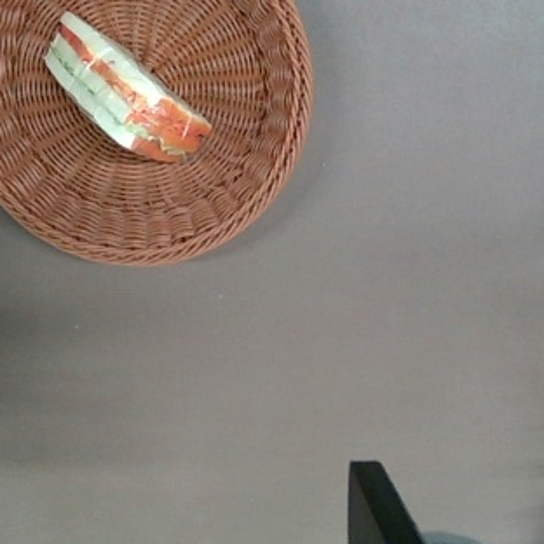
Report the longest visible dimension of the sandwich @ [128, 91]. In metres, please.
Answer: Estimated 0.146 metres.
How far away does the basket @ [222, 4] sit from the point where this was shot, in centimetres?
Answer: Looks like 57.2 centimetres.
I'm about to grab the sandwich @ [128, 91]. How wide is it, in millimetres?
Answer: About 54 millimetres across.
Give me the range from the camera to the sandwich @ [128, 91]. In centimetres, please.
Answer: Around 48.6 centimetres.
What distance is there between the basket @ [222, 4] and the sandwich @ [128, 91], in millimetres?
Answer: roughly 141 millimetres
